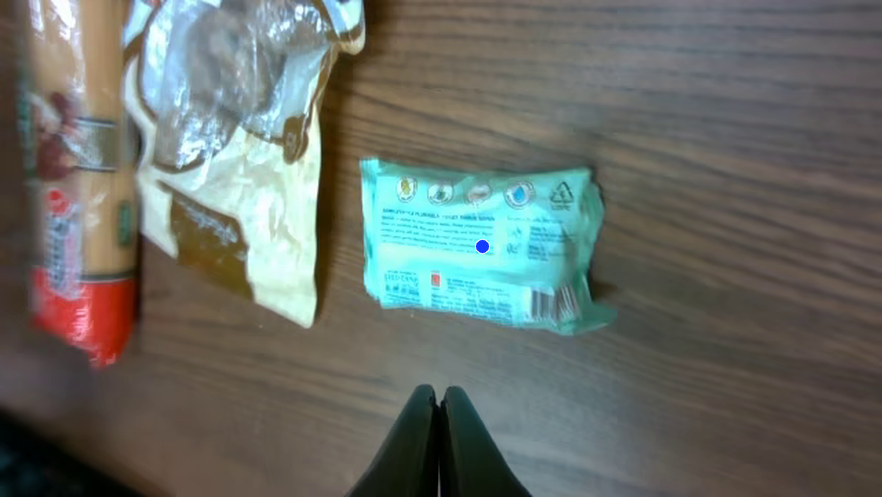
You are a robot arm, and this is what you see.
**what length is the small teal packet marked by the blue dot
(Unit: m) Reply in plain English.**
Estimated 0.109 meters.

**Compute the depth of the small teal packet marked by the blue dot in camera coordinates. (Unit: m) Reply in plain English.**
It's roughly 0.200 meters from the lens.

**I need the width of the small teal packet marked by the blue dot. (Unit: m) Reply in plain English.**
Somewhere near 0.067 meters.

